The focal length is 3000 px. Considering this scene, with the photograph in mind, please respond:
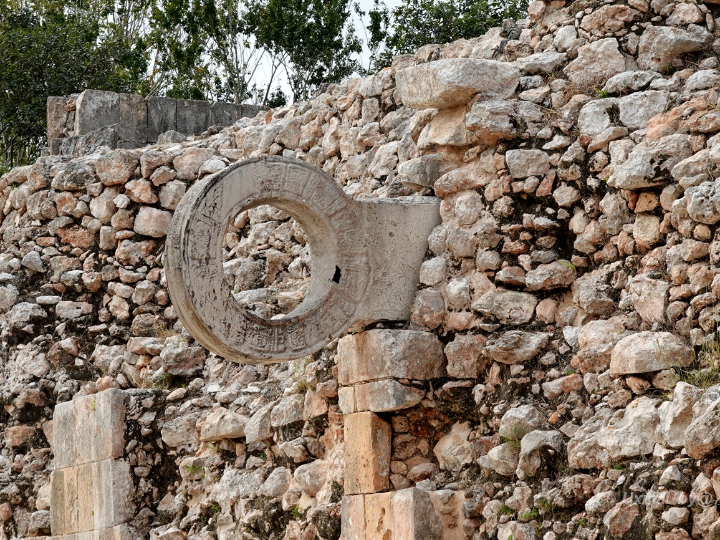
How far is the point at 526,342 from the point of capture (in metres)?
14.0

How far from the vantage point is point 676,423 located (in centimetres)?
1218

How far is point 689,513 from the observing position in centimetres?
1192

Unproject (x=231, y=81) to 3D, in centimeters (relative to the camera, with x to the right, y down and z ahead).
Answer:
(-160, -235, 3745)

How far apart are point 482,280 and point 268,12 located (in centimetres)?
2280

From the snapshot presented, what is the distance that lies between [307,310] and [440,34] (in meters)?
20.1

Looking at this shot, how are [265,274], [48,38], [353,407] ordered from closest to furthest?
1. [353,407]
2. [265,274]
3. [48,38]

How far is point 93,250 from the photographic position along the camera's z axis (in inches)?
767

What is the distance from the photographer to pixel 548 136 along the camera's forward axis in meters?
14.5

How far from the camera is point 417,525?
45.4 feet

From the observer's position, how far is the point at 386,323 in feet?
48.6

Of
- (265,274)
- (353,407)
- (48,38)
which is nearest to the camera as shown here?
(353,407)

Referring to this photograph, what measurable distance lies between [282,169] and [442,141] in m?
1.11

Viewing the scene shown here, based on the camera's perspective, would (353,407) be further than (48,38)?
No

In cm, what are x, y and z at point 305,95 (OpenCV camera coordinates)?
(-66, -211, 3628)

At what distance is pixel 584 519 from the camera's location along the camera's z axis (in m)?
12.9

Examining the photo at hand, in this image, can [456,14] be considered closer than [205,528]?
No

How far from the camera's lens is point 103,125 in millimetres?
22264

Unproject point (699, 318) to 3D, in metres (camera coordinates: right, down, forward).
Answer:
(1.43, 0.20, 12.67)

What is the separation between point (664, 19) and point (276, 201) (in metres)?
2.12

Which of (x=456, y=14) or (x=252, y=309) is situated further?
(x=456, y=14)

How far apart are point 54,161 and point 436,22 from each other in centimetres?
1473

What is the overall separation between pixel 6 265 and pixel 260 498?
4.80 meters
